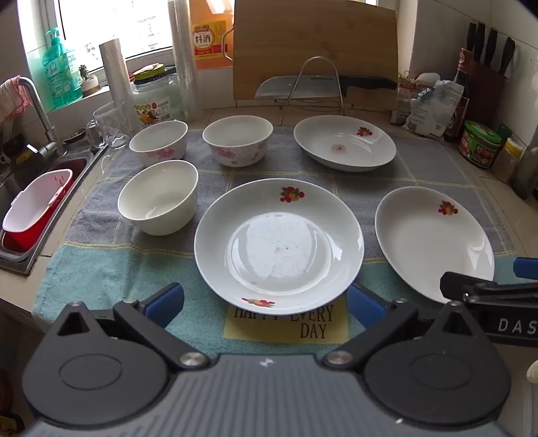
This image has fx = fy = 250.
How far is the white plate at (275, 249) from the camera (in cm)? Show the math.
Actual size ≈ 18.1 cm
Edges: (194, 246), (363, 246)
Size in pixels = 363 - 194 = 169 px
Depth = focal length * actual size / size in pixels = 250 * 18.1 / 169 = 26.8 cm
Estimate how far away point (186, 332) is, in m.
0.23
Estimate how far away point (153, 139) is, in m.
0.43
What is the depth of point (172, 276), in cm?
26.9
